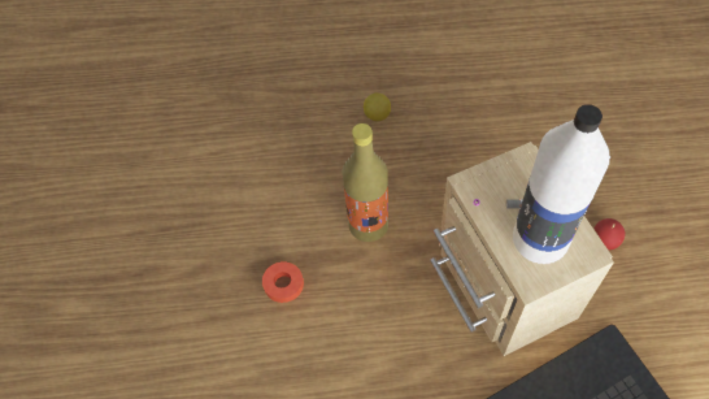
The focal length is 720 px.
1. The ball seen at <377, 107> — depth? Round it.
roughly 1.5 meters
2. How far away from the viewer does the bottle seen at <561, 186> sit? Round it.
roughly 0.9 meters
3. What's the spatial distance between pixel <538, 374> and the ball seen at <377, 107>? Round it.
roughly 0.6 meters
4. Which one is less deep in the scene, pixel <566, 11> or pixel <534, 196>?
pixel <534, 196>
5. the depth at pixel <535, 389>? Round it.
roughly 1.2 meters
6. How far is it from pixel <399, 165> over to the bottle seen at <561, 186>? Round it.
roughly 0.6 meters
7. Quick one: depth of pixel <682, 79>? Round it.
roughly 1.5 meters
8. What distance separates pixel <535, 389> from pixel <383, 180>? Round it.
roughly 0.4 meters
